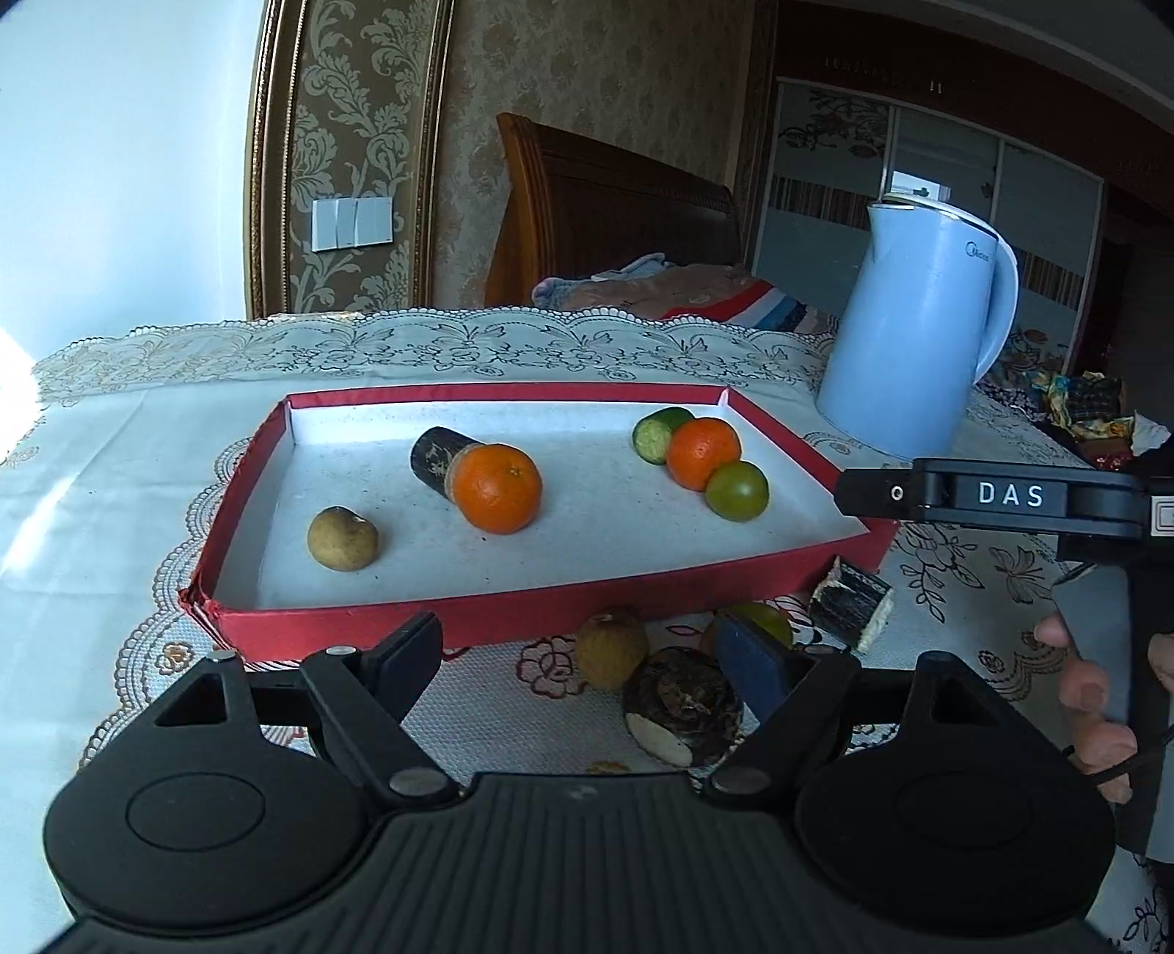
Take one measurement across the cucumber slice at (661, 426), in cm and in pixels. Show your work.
True size: about 3.8 cm
Edges: (641, 457), (674, 407)
Apparent size = sqrt((674 - 641)^2 + (457 - 407)^2) = 60 px
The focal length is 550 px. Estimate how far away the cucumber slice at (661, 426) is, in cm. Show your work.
Distance = focal length * true size / apparent size = 550 * 3.8 / 60 = 34.8 cm
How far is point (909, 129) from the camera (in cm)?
243.1
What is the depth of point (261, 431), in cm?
26.1
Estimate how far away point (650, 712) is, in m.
0.166
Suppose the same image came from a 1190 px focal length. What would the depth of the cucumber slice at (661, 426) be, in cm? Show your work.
Distance = focal length * true size / apparent size = 1190 * 3.8 / 60 = 75.4 cm
